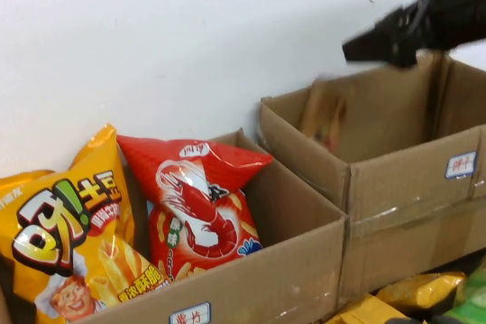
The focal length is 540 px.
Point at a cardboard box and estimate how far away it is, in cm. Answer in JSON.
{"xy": [418, 198], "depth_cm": 55.9}
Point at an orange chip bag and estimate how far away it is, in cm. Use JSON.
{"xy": [63, 226], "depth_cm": 51.1}
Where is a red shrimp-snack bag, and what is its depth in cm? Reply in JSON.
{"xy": [202, 227], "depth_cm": 55.9}
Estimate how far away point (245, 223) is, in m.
0.591
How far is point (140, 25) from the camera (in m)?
0.553
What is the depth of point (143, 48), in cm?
56.6
